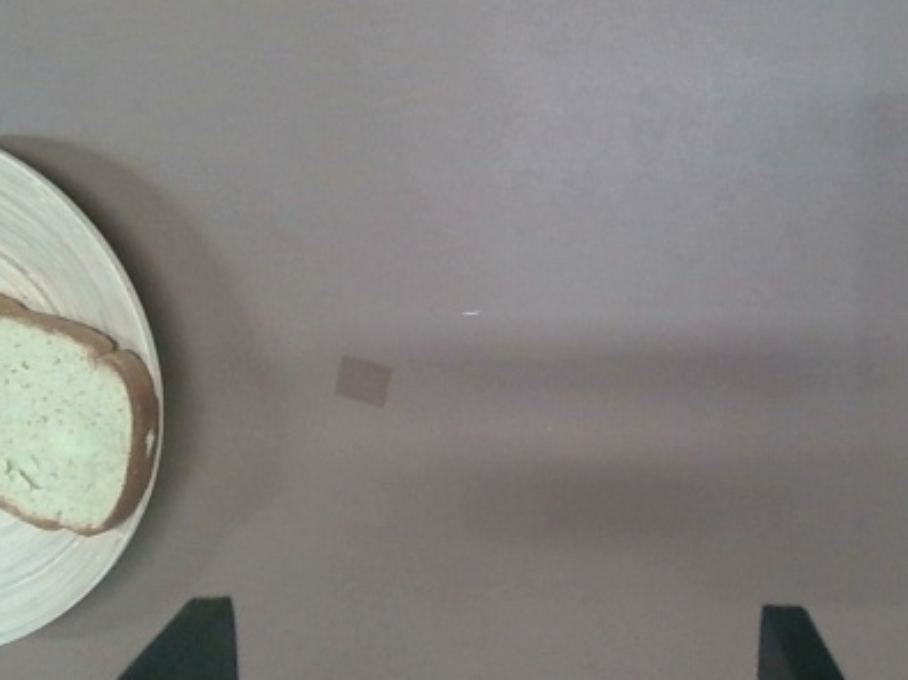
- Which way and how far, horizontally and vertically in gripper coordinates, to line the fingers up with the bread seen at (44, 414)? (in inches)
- 10.5 in left, 1.5 in down
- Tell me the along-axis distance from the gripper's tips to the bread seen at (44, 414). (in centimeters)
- roughly 31.4 cm
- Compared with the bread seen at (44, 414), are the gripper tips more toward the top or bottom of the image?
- bottom
